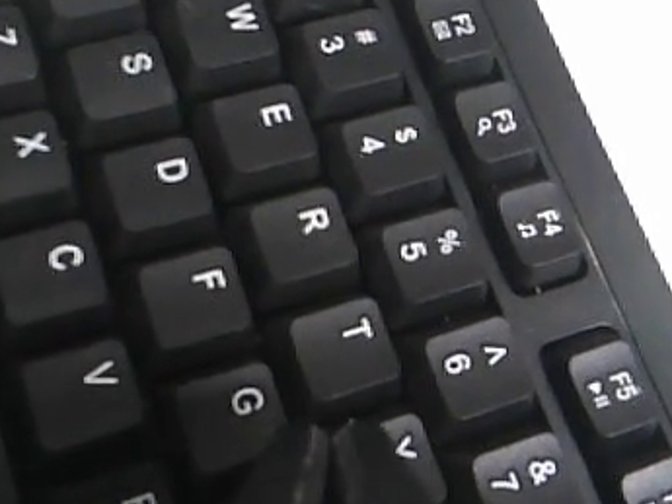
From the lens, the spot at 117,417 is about 13.4 centimeters away.
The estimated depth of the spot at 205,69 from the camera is 15.6 centimeters.
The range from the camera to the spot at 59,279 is 13.9 centimeters.
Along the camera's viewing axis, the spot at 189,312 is 14.1 centimeters out.
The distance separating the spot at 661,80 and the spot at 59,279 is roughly 13.0 centimeters.
